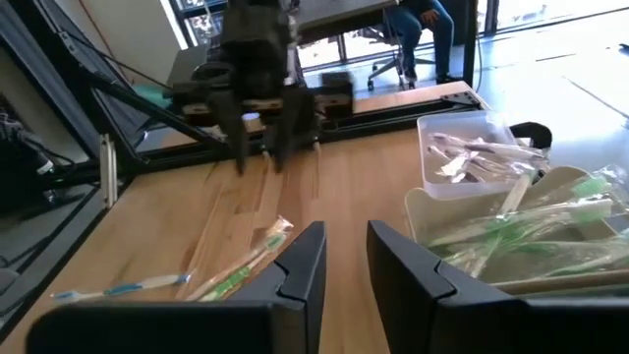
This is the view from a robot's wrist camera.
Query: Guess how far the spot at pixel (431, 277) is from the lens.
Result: 0.066 m
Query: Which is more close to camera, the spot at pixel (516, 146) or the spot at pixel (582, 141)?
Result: the spot at pixel (516, 146)
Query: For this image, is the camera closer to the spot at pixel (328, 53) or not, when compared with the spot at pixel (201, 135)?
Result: no
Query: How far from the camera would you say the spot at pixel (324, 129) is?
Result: 0.672 m
